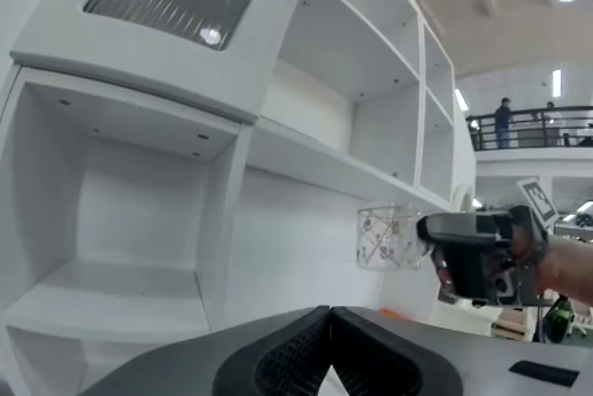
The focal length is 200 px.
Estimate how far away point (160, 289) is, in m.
0.259
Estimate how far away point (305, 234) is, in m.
0.577
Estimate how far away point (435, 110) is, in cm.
59.2
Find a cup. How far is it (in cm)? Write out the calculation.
Pixel: (388, 238)
Edge pixels: (392, 206), (392, 269)
Apparent size = 269 - 206 = 63 px
True size ≈ 7.2 cm
Distance from the camera = focal length * true size / apparent size = 200 * 7.2 / 63 = 22.9 cm
